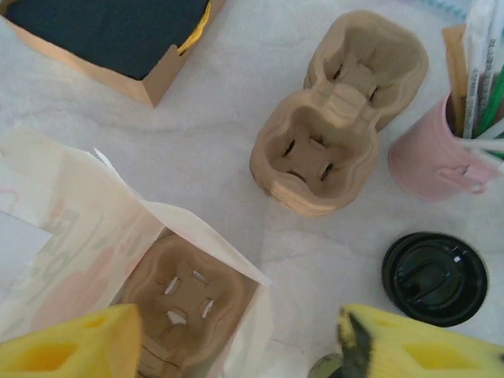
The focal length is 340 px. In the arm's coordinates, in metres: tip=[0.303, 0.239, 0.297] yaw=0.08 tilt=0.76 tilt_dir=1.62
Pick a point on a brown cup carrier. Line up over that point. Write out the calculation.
Brown cup carrier: pixel (187, 298)
Going straight down, the gripper lands at: (231, 305)
Offset right in the picture ≈ -0.047 m
Offset up in the picture ≈ 0.007 m
Picture right, in the arm's axes = (cos(yaw), sin(yaw)) = (cos(0.08), sin(0.08)) = (0.997, 0.080)
Picture up, in the arm's axes = (-sin(yaw), cos(yaw)) = (-0.080, 0.997)
Move = offset right × picture right + offset up × picture up = -0.047 × (0.997, 0.080) + 0.007 × (-0.080, 0.997) = (-0.047, 0.003) m
Target = tip + move = (0.303, 0.239) + (-0.047, 0.003) = (0.256, 0.242) m
Length of the move = √((-0.047)² + 0.003²) = 0.047 m
Lined up to begin with (within 0.02 m)? 0.047 ≥ 0.02, so no
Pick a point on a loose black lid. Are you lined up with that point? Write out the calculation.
Loose black lid: pixel (434, 277)
Going straight down, the gripper lands at: (231, 305)
Offset right in the picture ≈ 0.205 m
Offset up in the picture ≈ 0.024 m
Picture right, in the arm's axes = (cos(yaw), sin(yaw)) = (cos(0.08), sin(0.08)) = (0.997, 0.080)
Picture up, in the arm's axes = (-sin(yaw), cos(yaw)) = (-0.080, 0.997)
Move = offset right × picture right + offset up × picture up = 0.205 × (0.997, 0.080) + 0.024 × (-0.080, 0.997) = (0.202, 0.040) m
Target = tip + move = (0.303, 0.239) + (0.202, 0.040) = (0.505, 0.279) m
Length of the move = √(0.202² + 0.040²) = 0.206 m
Lined up (within 0.02 m)? 0.206 ≥ 0.02, so no
